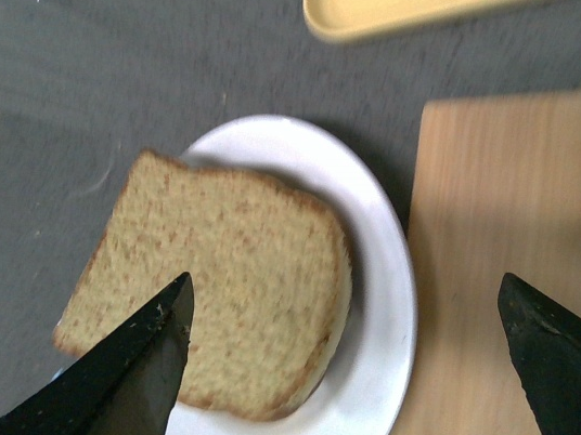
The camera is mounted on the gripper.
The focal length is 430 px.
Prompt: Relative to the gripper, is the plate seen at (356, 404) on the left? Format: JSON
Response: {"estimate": false}

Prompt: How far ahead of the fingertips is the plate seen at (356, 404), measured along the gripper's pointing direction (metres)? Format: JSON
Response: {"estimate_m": 0.04}

